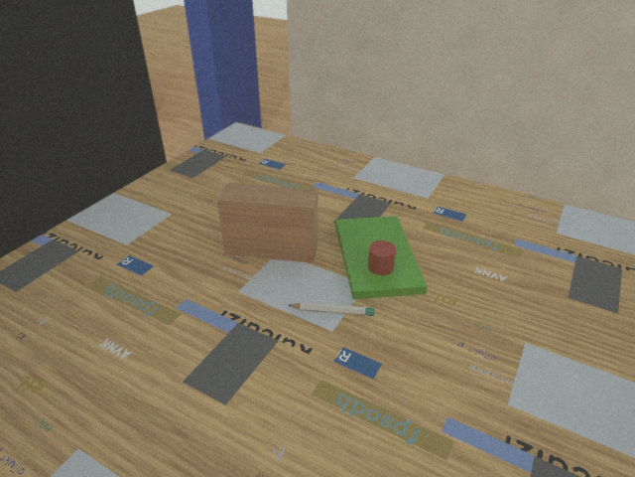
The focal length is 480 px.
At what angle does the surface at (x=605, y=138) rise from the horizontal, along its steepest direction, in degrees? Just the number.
90

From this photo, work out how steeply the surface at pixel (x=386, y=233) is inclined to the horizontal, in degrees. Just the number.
0

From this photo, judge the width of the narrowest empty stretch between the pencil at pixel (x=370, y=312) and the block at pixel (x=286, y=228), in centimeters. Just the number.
7.5

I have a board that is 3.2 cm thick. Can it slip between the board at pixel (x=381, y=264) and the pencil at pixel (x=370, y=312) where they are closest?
No

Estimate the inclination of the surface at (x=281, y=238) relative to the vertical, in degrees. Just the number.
0

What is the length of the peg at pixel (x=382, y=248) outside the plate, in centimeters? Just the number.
2.8

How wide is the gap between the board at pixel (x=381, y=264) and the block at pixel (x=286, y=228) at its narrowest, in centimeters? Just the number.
2.7

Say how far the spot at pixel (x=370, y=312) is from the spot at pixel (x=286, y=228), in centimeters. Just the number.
14.0

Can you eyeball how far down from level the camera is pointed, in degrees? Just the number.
37

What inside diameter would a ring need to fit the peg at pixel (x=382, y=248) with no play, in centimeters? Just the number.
3.1

